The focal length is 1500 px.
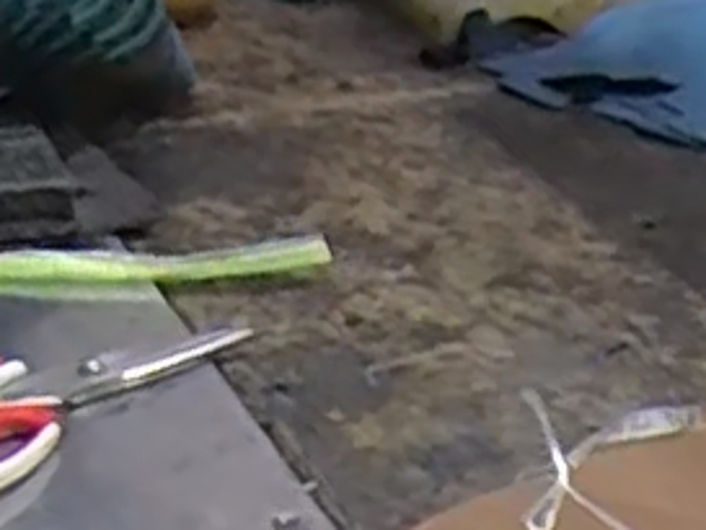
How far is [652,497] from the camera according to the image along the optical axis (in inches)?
21.64

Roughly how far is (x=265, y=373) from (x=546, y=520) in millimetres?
251

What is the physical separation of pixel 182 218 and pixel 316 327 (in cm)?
13.1

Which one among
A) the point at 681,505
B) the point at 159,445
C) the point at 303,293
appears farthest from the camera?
the point at 303,293

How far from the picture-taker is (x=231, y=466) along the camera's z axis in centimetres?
66.0

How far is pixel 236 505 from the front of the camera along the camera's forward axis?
2.066 ft

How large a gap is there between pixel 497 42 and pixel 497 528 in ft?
2.253

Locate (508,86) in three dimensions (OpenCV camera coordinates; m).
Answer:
(0.112, -0.129, 1.074)

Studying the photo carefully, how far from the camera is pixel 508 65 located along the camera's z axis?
1.112 meters

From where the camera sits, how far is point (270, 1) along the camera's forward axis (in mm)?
1148

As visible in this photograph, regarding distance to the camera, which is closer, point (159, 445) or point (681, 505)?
point (681, 505)

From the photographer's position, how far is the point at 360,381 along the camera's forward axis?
0.740 metres

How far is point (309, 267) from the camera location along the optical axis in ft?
2.700

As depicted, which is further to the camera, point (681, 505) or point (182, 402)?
point (182, 402)

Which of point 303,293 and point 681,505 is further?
point 303,293

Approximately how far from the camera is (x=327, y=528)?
64.0 centimetres

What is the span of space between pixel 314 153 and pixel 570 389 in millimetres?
287

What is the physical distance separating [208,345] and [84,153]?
0.239 m

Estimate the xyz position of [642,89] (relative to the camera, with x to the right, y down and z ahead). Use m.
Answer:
(0.212, -0.128, 1.081)

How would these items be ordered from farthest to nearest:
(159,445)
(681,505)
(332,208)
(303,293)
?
(332,208)
(303,293)
(159,445)
(681,505)

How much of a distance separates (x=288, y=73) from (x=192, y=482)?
1.546 ft

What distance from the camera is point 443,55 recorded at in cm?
112.4

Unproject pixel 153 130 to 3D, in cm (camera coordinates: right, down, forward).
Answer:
(-13.0, -8.8, 98.4)
